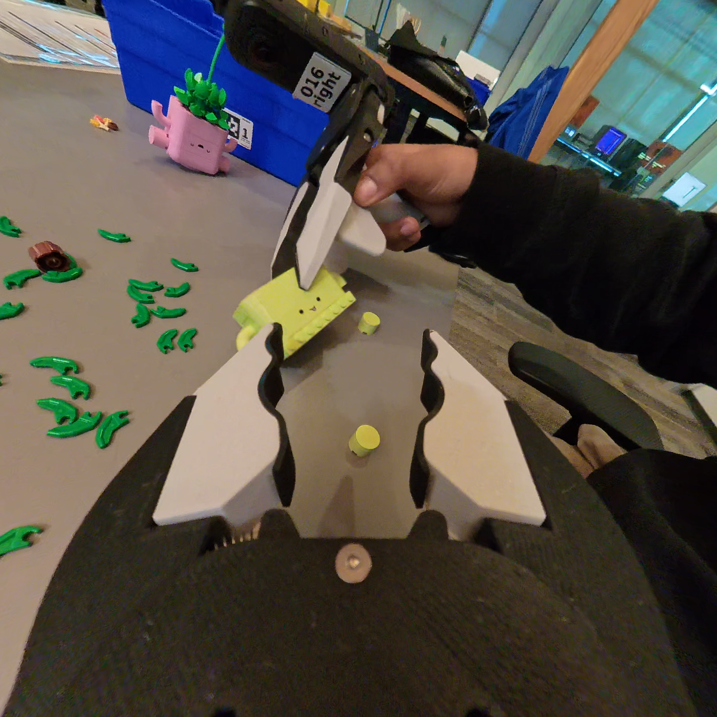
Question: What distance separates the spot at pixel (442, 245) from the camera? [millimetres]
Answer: 278 mm

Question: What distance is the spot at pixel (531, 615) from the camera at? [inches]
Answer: 1.8 in

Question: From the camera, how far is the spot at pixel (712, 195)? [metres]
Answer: 3.233 m

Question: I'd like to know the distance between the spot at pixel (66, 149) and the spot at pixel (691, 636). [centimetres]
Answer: 54.2 cm

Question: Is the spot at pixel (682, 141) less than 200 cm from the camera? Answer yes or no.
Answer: no

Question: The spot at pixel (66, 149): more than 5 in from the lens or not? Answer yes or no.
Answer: yes

